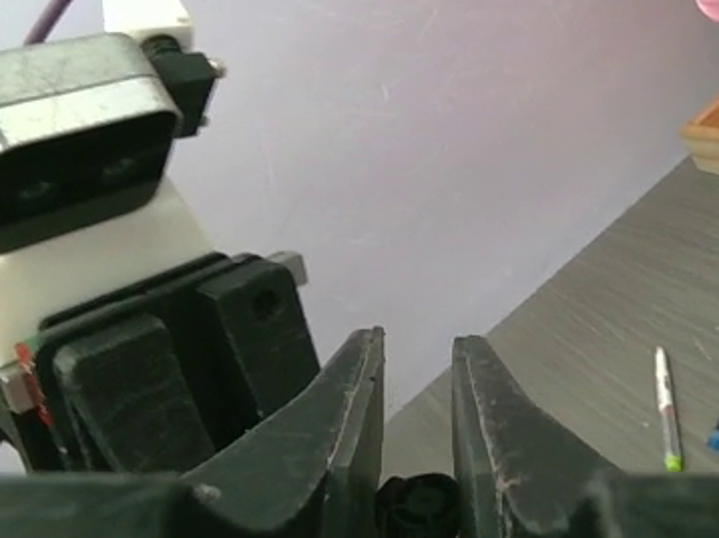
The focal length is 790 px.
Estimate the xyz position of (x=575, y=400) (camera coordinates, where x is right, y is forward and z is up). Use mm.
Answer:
(184, 658, -112)

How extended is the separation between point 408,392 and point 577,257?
9.46 inches

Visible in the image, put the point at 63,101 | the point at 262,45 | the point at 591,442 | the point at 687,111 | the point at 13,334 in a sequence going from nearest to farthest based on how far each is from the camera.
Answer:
the point at 63,101 → the point at 13,334 → the point at 591,442 → the point at 262,45 → the point at 687,111

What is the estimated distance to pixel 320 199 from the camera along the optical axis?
2.684 feet

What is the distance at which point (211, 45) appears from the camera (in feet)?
2.485

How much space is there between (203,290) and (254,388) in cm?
2.6

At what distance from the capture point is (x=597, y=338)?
70.1 centimetres

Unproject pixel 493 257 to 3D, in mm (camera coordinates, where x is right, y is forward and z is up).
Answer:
(150, 875, 12)

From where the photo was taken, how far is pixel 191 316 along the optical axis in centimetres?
18.8

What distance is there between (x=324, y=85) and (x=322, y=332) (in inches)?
10.16

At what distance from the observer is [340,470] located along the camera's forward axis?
8.3 cm

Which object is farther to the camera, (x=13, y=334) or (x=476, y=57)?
(x=476, y=57)

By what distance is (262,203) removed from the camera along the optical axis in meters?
0.806

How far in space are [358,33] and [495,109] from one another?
0.167 m

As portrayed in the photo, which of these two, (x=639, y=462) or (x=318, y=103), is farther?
(x=318, y=103)

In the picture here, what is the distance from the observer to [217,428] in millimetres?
190

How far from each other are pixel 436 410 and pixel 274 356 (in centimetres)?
62.0

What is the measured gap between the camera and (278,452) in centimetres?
8.9

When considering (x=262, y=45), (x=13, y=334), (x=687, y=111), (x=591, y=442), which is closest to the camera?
(x=13, y=334)

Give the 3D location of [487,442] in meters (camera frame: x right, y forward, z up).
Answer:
(0.015, 0.090, -0.020)

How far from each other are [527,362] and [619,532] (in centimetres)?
73.5

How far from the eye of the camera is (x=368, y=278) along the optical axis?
850 mm

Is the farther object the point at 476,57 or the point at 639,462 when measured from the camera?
the point at 476,57
